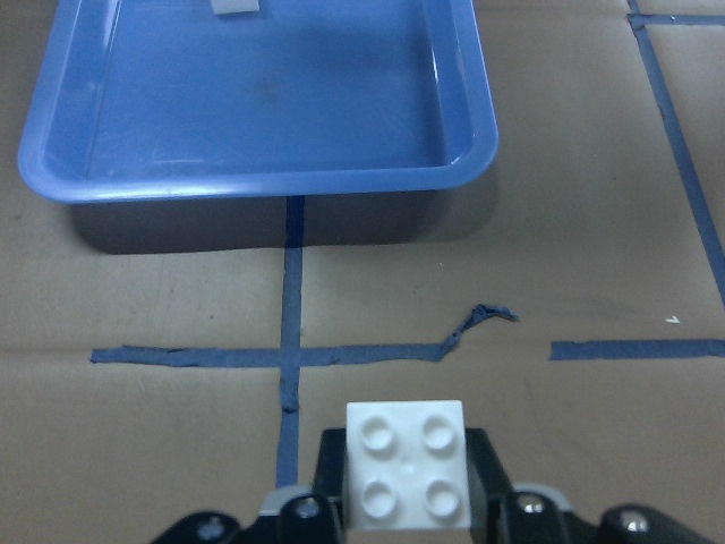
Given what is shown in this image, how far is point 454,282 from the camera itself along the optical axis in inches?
11.39

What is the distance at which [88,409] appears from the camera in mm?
260

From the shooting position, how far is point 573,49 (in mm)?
366

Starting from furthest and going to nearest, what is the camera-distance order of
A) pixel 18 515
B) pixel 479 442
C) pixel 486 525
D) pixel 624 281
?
pixel 624 281
pixel 18 515
pixel 479 442
pixel 486 525

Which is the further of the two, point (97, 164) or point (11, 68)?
point (11, 68)

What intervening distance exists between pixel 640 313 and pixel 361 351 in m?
0.151

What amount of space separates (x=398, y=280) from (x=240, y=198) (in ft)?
0.345

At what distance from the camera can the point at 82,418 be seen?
0.259m

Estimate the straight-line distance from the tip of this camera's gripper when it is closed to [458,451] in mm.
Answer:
26

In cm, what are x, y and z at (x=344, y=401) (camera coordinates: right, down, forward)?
(-1.0, 6.5, 26.3)

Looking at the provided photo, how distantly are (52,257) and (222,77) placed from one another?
0.155 metres

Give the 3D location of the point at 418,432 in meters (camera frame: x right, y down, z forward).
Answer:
(0.014, 0.043, 0.141)

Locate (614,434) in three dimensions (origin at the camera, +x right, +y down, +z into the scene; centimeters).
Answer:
(12.2, 7.9, 25.7)

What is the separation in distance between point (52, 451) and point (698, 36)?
47.6cm

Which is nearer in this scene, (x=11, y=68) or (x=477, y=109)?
(x=477, y=109)

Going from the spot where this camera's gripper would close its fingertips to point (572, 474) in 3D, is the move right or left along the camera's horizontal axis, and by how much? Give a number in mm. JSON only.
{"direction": "right", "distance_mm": 87}

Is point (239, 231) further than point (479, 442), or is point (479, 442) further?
point (239, 231)

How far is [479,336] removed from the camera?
0.909 feet

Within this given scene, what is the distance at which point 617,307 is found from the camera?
28.4cm

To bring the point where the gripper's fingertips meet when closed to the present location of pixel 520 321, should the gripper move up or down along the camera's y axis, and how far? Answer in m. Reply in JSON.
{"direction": "up", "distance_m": 0.031}

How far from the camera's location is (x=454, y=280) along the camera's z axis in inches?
11.42

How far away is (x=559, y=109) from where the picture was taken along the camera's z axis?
343mm

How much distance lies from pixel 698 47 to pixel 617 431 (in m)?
0.281

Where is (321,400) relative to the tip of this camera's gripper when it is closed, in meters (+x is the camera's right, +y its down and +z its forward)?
(-0.034, 0.006, 0.103)

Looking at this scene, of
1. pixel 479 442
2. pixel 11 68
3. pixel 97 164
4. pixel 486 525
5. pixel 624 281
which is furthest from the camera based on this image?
pixel 11 68

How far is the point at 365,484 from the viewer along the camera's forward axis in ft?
0.448
